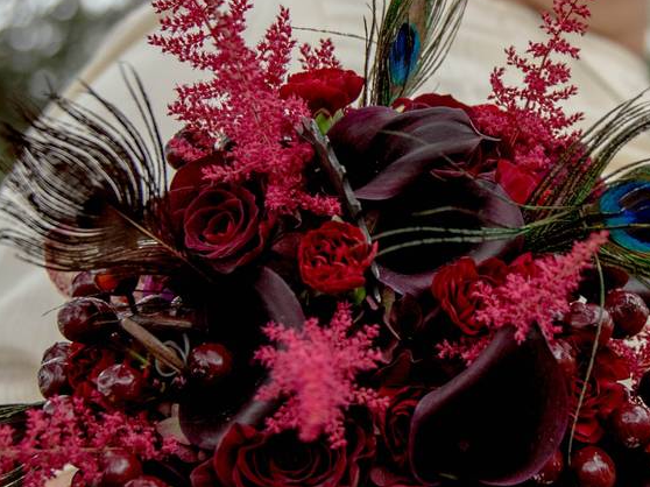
Let me know the depth of the deep red rose at (288, 467).
a: 25 cm
b: 52 cm
c: 36 cm
b
Let me know the depth of the blue peacock feather eye at (637, 216).
a: 85 cm
b: 57 cm
b
Let me know the depth of the dark burgundy calla lily at (423, 185).
a: 55 cm
b: 27 cm
c: 14 cm
a
Let me know the depth of the red astilbe sprig at (39, 446).
a: 255 cm
b: 89 cm
c: 151 cm
d: 53 cm
d
Let me know the depth of point (195, 458).
a: 53 cm
b: 230 cm
c: 110 cm
d: 480 cm
a
Let me know the depth of point (226, 142).
a: 56 cm
b: 24 cm
c: 37 cm
a
What is the distance between the camera and point (440, 204)?
a: 55 cm
b: 37 cm
a
point (203, 219) further than 100 cm from cam
a: Yes
b: No
b
